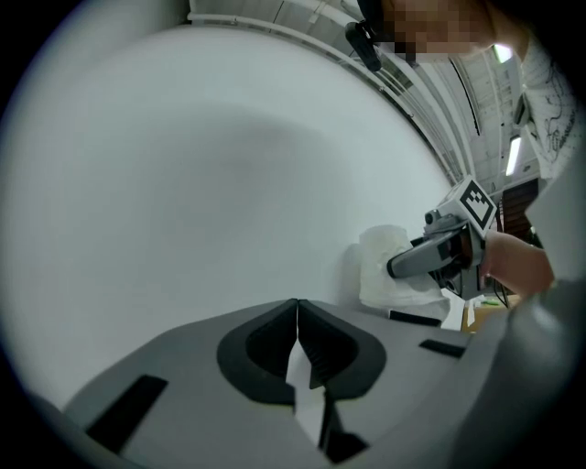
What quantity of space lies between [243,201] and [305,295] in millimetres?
132

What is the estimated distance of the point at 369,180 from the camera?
0.811 ft

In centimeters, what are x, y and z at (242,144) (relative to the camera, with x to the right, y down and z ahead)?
(-6.8, -11.8, 15.6)

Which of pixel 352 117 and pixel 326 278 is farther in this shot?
pixel 352 117

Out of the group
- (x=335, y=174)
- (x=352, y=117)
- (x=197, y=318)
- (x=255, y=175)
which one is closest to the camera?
(x=197, y=318)

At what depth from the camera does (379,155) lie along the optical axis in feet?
0.943

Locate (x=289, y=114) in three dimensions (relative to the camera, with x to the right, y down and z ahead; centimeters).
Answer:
(-0.8, -21.3, 20.1)

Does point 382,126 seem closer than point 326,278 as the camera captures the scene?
No

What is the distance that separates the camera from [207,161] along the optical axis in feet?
0.445

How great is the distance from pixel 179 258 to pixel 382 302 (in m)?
0.241

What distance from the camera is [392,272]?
0.474 ft

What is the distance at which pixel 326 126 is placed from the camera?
0.234 m

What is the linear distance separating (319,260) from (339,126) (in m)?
0.289

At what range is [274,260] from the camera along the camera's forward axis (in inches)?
5.93

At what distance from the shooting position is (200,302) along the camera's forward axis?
0.113 metres

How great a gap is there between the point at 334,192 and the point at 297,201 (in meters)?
0.069

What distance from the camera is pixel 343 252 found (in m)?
0.190

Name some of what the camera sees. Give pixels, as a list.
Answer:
- roll (377, 252)
